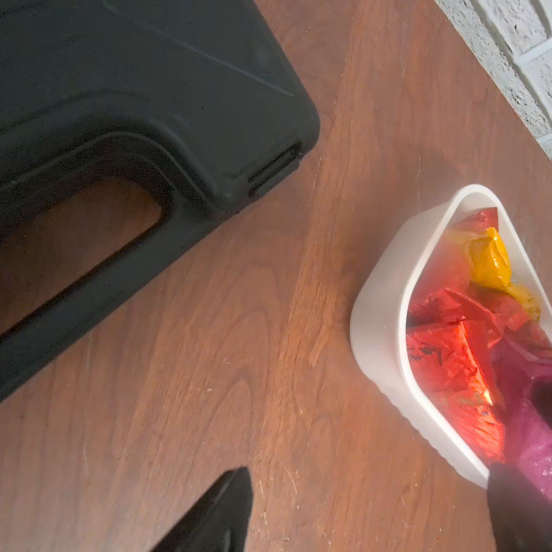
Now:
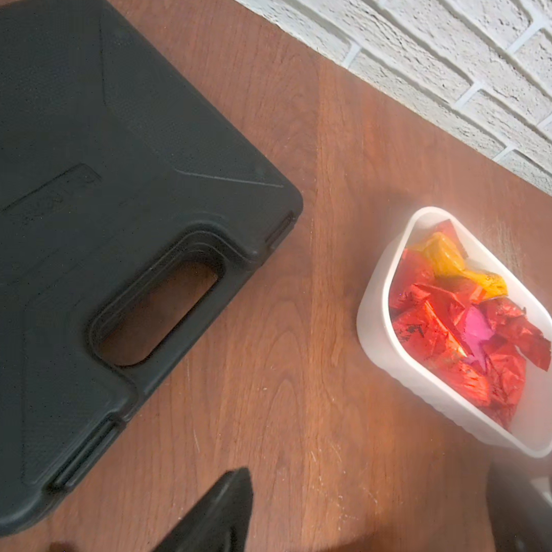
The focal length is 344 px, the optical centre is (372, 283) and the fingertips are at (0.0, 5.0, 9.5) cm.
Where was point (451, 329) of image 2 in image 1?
[481, 365]
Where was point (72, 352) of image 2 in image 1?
out of view
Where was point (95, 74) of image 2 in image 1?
out of view
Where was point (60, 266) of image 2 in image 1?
out of view
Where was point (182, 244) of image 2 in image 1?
[98, 146]
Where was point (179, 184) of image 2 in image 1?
[105, 31]
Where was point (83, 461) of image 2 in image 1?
out of view
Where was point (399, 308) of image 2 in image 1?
[417, 316]
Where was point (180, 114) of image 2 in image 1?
out of view
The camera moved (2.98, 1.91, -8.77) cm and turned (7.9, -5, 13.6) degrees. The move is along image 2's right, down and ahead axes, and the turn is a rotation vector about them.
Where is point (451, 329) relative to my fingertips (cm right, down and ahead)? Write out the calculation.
Same point in image 1: (481, 365)
Lens distortion: small
With the camera's turn undone = (481, 365) rotated by (-7.9, 5, -13.6) degrees = (543, 386)
Parallax in x = 543 - 451 = 92 px
Pixels from centre = 543 - 372 = 171 px
Depth = (focal length × move right - pixels from centre × move ahead) / parallax = (344 × 2.98 - 171 × (-8.77)) / 92 = (1025.12 - (-1499.67)) / 92 = 2524.79 / 92 = 27.4 cm
Right of the camera ≈ 6.3 cm
Down from the camera ≈ 3.4 cm
Offset = (right, down, depth) - fingertips = (6.3, 3.4, 27.4) - (0.0, 5.0, 9.5) = (6.3, -1.6, 17.9) cm
If I closed now, would that point be between the fingertips? no
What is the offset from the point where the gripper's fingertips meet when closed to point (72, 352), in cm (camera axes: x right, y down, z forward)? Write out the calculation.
Same point in image 1: out of view, so can't triangulate
Estimated depth ≈ 16.3 cm
Right of the camera ≈ -14.2 cm
Down from the camera ≈ 3.0 cm
Offset = (right, down, depth) - fingertips = (-14.2, 3.0, 16.3) - (0.0, 5.0, 9.5) = (-14.2, -2.0, 6.8) cm
If I closed now, would that point be between the fingertips? no
